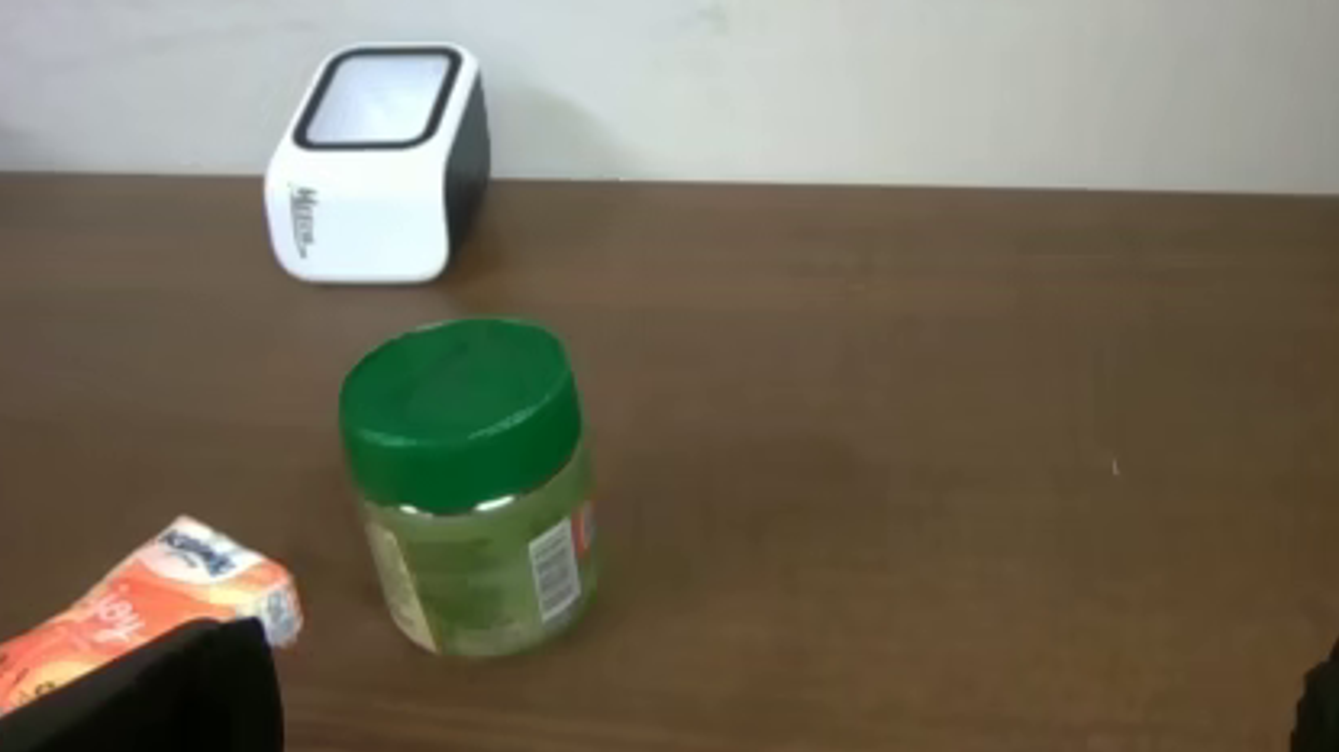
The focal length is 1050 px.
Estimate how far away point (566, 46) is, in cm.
60.3
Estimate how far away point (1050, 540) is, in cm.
35.8
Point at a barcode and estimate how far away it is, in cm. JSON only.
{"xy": [553, 550], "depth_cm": 30.4}
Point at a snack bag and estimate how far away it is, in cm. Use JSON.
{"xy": [185, 579], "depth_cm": 30.4}
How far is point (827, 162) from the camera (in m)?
0.623
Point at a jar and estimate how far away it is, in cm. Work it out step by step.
Pixel: (459, 398)
Edges: (441, 327), (507, 653)
Span in the image = √((507 - 441)² + (653 - 327)²) = 333 px
Actual span ≈ 9.9 cm
Distance from the camera = focal length × actual span / span in the image = 1050 × 9.9 / 333 = 31.2 cm
